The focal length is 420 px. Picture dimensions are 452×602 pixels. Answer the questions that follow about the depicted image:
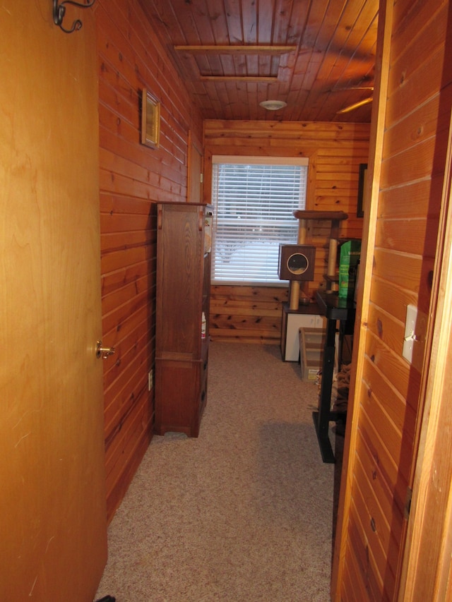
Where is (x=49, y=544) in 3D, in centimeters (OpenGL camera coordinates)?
(-48, -67, -114)

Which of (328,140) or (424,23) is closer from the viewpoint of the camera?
(424,23)

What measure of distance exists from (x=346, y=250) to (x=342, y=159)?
8.90ft

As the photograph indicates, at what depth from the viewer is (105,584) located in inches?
65.7

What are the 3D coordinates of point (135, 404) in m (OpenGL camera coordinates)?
(-0.53, -0.60, -2.44)

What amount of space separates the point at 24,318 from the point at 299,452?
7.33 ft

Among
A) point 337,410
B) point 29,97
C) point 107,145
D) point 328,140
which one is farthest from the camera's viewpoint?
point 328,140

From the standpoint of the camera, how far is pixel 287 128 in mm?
4801

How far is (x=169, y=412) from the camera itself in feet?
9.36

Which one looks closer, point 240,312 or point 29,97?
point 29,97

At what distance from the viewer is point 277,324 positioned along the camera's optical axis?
16.7ft

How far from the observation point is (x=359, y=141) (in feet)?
15.6

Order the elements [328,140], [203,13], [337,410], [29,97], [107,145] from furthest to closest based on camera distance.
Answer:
[328,140] > [337,410] > [203,13] > [107,145] > [29,97]

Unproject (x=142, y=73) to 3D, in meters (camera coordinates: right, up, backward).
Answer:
(-0.47, 1.27, -2.32)

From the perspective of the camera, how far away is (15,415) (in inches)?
36.3

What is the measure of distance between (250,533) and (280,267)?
2863 mm

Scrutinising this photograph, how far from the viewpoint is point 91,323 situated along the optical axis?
4.59ft

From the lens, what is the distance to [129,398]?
229cm

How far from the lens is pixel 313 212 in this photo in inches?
175

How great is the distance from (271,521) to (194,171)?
128 inches

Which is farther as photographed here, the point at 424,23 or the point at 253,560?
the point at 253,560

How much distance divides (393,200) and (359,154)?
4.02m

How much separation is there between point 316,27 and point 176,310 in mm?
1911
